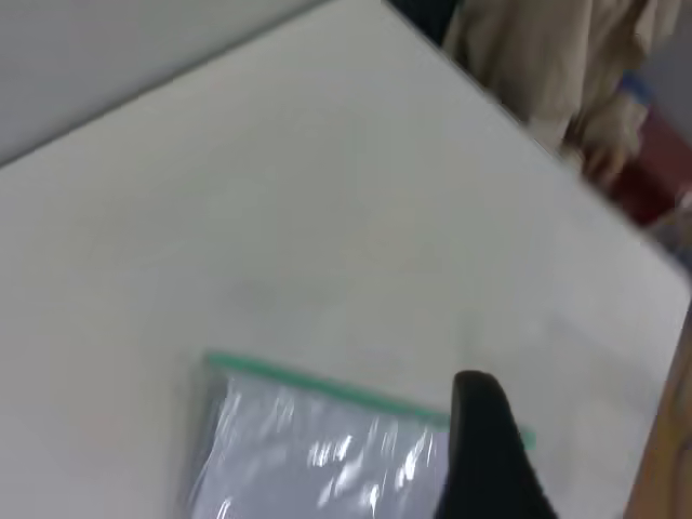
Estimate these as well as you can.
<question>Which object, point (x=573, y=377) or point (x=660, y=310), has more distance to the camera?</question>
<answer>point (x=660, y=310)</answer>
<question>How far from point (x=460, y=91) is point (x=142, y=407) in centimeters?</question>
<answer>58.7 cm</answer>
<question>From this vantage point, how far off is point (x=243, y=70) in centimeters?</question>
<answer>68.5 cm</answer>
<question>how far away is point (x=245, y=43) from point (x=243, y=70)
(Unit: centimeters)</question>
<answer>4.1 cm</answer>
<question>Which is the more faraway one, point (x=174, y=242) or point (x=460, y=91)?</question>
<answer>point (x=460, y=91)</answer>
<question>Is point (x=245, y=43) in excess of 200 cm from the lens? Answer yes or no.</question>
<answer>no</answer>
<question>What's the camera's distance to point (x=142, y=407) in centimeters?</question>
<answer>47.3 cm</answer>
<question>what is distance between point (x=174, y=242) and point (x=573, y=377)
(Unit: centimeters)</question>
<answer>43.3 cm</answer>
